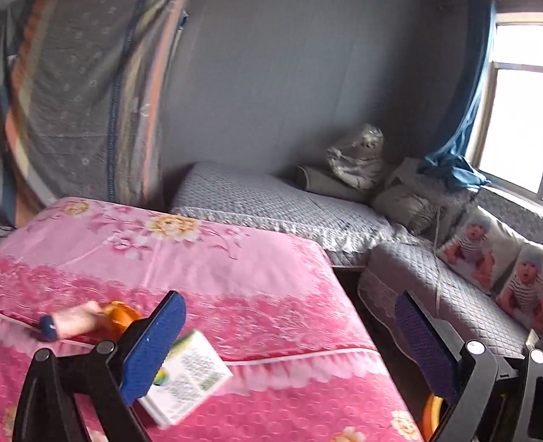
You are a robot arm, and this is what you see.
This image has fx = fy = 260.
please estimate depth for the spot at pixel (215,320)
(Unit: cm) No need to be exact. ~34 cm.
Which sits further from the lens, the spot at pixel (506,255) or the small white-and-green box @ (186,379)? The spot at pixel (506,255).
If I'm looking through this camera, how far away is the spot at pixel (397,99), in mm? ~1975 mm.
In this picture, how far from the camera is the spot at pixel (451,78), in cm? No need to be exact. ~173 cm.
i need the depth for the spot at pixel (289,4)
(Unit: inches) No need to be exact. ~58 in.
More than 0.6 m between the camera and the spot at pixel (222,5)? Yes.
